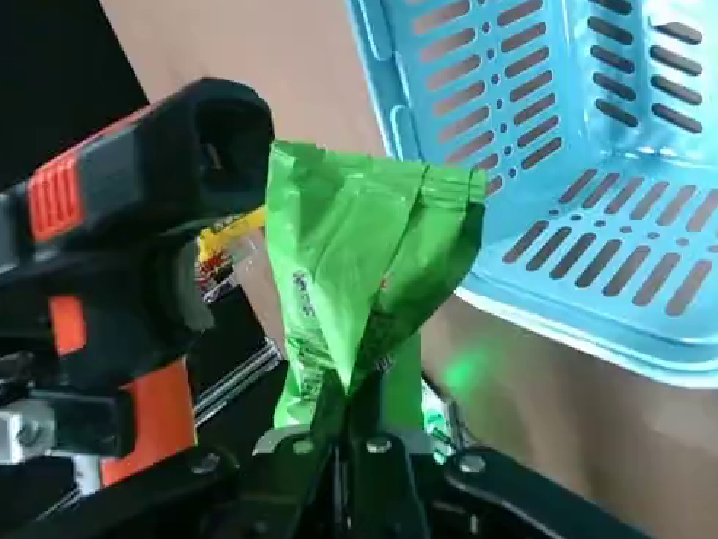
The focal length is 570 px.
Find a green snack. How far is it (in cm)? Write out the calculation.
Pixel: (372, 236)
Edge pixels: (353, 390), (379, 159)
Size in the image = sqrt((379 - 353)^2 + (390 - 159)^2) = 232 px
Real size: about 5.7 cm
Distance from the camera = focal length * real size / size in the image = 570 * 5.7 / 232 = 14.0 cm
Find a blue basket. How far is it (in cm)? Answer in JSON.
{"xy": [592, 25], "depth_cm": 42.2}
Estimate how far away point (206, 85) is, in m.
0.187
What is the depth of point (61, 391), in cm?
21.3
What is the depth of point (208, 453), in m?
0.105
